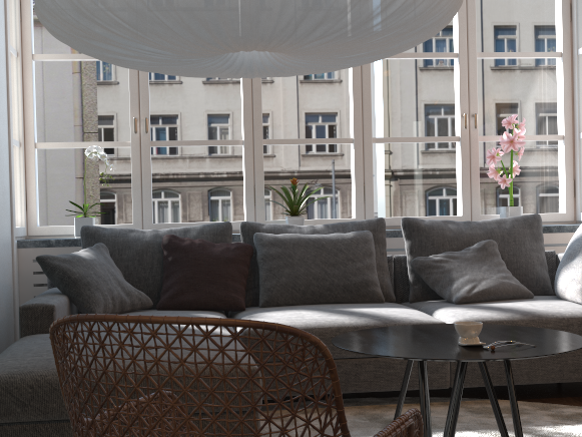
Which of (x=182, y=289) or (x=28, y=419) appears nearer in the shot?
(x=28, y=419)

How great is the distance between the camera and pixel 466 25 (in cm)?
565

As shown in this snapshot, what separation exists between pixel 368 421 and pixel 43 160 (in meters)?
60.2

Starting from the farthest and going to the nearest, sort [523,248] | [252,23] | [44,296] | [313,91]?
[313,91]
[523,248]
[44,296]
[252,23]

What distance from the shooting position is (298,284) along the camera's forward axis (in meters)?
4.60

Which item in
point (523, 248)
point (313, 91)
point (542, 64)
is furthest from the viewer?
point (313, 91)

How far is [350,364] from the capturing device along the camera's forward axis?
4.00m

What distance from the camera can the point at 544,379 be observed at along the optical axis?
4.12 metres

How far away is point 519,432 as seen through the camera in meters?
2.89

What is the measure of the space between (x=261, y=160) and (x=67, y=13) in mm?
2794

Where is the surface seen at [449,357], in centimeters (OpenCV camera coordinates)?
(47, 41, 264)

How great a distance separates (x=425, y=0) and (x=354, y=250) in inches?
85.5

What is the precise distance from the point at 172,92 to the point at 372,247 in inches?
2273

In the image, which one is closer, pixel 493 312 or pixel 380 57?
pixel 380 57

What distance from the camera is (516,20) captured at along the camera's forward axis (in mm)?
53864

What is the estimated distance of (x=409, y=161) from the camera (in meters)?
55.5

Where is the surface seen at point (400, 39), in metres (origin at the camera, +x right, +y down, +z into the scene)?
(0.36, -0.59, 2.96)

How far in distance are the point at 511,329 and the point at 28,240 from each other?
2.89 m

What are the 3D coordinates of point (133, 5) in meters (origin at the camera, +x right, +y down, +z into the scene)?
(-0.46, -0.62, 2.57)

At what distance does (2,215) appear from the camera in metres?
4.55

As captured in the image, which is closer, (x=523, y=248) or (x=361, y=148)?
(x=523, y=248)

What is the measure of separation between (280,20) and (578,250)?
8.39 feet

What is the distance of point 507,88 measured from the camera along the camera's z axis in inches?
2123
